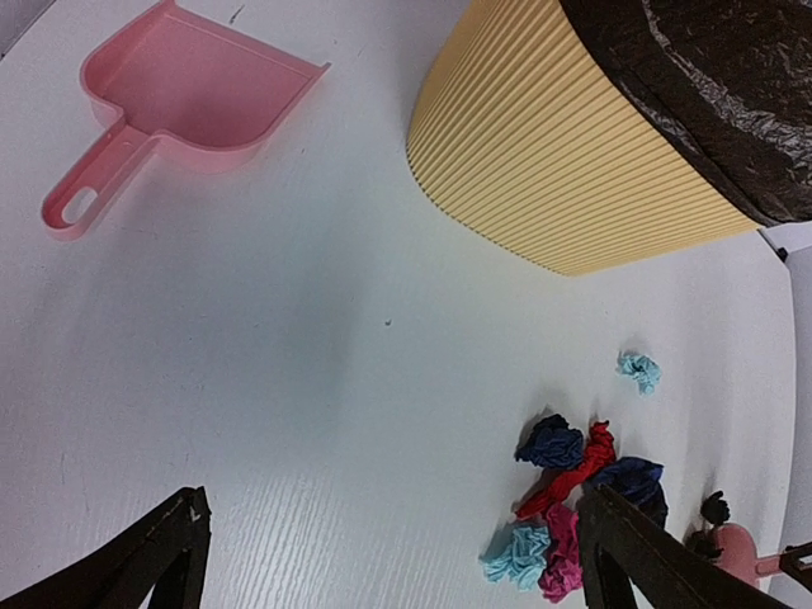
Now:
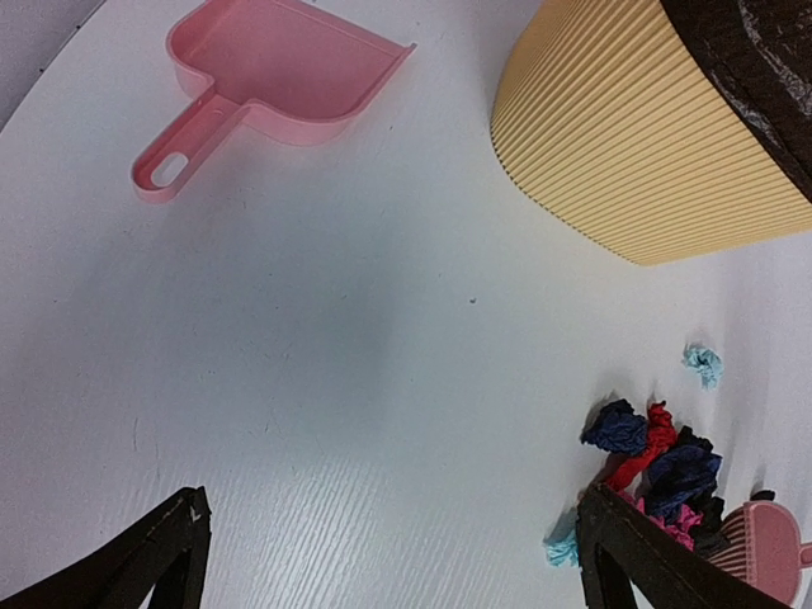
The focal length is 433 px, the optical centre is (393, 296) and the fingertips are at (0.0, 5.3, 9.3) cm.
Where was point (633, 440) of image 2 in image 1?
[569, 455]
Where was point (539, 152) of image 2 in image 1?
[454, 169]
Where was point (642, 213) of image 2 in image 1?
[564, 224]
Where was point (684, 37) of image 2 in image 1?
[588, 44]
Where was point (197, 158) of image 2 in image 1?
[105, 193]
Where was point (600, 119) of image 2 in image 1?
[513, 130]
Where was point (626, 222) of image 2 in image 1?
[548, 234]
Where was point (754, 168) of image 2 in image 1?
[672, 175]
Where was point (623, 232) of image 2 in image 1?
[546, 244]
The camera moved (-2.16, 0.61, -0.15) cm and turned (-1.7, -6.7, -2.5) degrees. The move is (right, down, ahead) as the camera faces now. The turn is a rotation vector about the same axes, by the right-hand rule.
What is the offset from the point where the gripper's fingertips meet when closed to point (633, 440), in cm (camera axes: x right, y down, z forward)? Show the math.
Same point in image 1: (569, 455)
Lens distortion: too large to triangulate
Estimated depth ≈ 25.7 cm
Right of the camera ≈ 16.7 cm
Down from the camera ≈ 10.0 cm
Offset = (right, down, depth) - fingertips = (16.7, 10.0, 25.7) - (0.0, 5.3, 9.3) = (16.7, 4.7, 16.4) cm
If I closed now, would that point be between the fingertips? no
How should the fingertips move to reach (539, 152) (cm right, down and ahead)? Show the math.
Same point in image 1: (454, 169)
Lens distortion: too large to triangulate
Estimated depth ≈ 25.0 cm
Right of the camera ≈ 9.1 cm
Down from the camera ≈ -9.0 cm
Offset = (right, down, depth) - fingertips = (9.1, -9.0, 25.0) - (0.0, 5.3, 9.3) = (9.1, -14.3, 15.7) cm
If I closed now, would that point be between the fingertips? no
